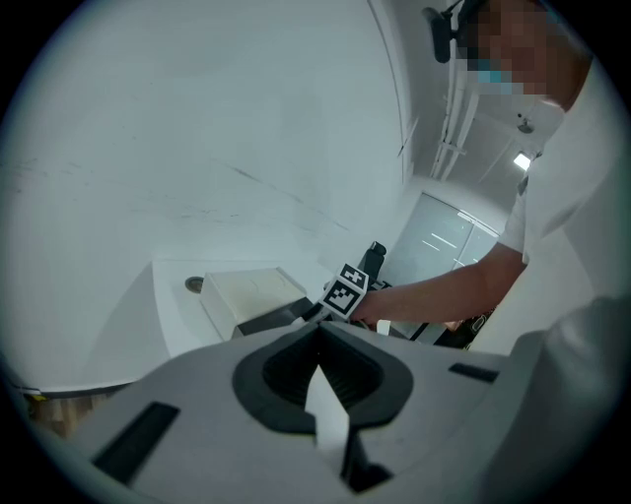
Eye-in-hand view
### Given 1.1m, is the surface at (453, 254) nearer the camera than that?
Nope

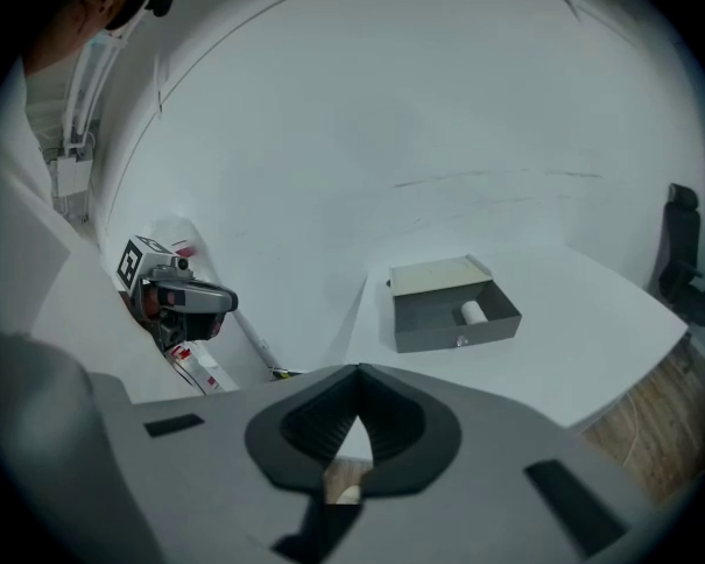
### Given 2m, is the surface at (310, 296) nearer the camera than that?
Yep

